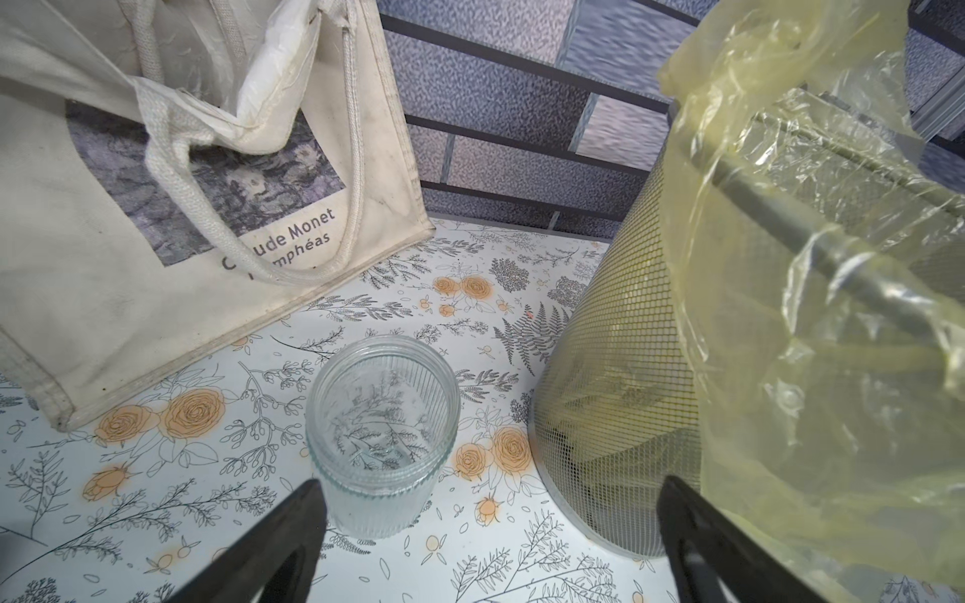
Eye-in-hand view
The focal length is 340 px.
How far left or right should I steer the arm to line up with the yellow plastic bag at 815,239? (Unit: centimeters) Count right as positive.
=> 10.2
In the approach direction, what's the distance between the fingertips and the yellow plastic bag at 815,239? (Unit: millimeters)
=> 39
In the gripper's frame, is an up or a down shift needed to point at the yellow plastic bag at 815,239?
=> up
